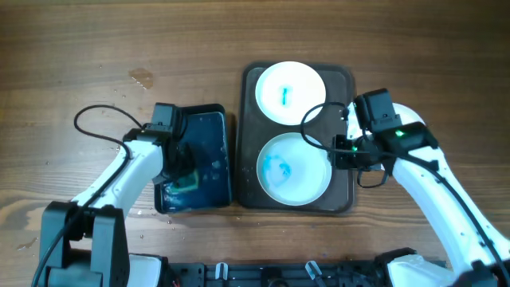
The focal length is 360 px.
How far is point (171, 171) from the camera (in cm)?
76.0
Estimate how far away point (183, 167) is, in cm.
80.0
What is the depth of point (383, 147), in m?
0.552
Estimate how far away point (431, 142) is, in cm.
53.3
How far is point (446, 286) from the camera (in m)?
0.509
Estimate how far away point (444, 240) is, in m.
0.473
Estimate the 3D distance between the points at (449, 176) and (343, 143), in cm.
24.4
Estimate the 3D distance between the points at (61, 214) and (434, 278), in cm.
52.9
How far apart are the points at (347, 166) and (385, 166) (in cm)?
14.1
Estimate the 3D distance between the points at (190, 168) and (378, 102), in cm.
41.6
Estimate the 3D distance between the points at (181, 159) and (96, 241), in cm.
35.1
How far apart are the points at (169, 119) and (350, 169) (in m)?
0.367
